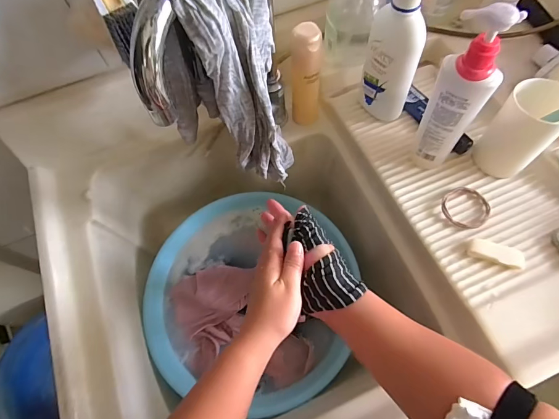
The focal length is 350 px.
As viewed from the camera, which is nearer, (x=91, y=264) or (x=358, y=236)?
(x=91, y=264)

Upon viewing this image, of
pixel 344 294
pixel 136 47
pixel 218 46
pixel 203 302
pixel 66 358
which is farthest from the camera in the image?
pixel 203 302

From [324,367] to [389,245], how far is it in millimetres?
202

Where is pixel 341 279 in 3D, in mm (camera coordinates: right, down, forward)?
(63, 72, 357)

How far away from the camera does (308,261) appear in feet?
1.196

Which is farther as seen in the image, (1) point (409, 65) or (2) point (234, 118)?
(1) point (409, 65)

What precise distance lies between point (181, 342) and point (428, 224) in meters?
0.406

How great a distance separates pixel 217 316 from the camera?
553mm

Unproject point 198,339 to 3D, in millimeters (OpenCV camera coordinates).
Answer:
(-128, 205, 549)

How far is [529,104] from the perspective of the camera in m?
0.404

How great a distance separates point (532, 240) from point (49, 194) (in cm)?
67.2

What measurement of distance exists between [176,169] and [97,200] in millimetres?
146

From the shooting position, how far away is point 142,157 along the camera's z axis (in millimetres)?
590

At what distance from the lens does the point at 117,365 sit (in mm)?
453

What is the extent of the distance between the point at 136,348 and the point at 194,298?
0.107 meters

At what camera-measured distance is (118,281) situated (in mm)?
541

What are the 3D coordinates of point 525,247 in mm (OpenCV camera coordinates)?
(299, 46, 422)

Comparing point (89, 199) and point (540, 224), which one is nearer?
point (540, 224)

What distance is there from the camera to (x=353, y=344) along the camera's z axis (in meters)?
0.353

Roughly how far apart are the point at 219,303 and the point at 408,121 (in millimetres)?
406

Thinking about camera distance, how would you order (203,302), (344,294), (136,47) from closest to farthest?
(136,47) → (344,294) → (203,302)

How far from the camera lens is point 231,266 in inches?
23.25

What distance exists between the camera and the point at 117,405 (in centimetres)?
42.7
